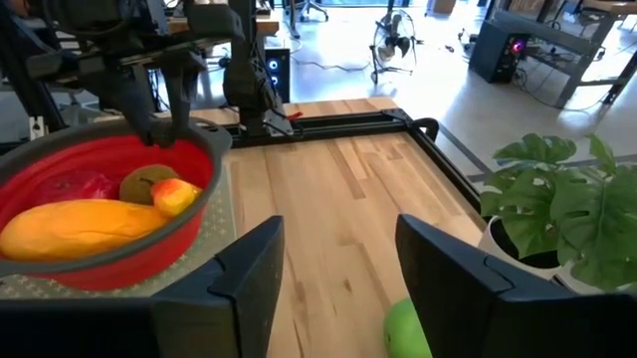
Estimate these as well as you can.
fingertips to the red round bowl at (101, 147) along approach axis: 23.9 cm
the brown kiwi at (137, 182) separation from fingertips: 25.0 cm
the red round bowl at (101, 147) left-right relation to gripper: left
